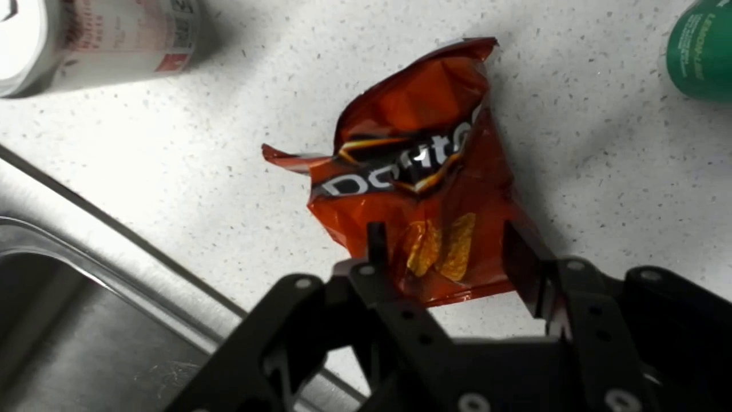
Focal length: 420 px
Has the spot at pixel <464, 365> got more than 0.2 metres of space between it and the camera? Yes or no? No
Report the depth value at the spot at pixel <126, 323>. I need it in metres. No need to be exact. The spot at pixel <126, 323> sits about 0.43 metres away.
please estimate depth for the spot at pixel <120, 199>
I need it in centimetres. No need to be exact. 25 centimetres.
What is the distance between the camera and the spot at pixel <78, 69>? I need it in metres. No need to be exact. Depth: 0.14 metres.
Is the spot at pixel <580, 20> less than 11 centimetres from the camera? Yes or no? No
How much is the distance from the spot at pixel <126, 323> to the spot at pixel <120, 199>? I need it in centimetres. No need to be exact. About 24 centimetres.
